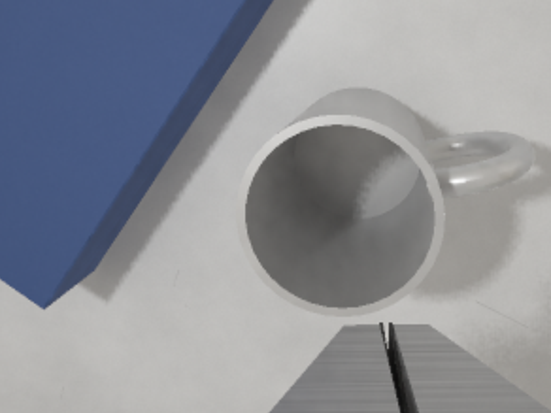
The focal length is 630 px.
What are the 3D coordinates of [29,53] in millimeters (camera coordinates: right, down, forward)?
(-98, -62, 260)

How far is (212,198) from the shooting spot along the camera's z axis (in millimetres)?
315

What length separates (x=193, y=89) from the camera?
261mm

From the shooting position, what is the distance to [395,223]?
0.885 feet

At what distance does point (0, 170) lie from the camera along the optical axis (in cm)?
27.6

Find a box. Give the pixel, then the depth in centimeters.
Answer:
(72, 59), 25.8 centimeters

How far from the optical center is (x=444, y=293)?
30.7cm

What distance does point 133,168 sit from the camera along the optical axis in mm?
265

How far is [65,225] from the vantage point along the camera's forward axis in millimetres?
277

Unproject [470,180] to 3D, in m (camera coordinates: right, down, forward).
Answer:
(0.063, -0.009, 0.199)

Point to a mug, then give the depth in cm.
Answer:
[357, 202], 29.8 cm

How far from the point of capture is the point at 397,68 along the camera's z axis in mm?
283
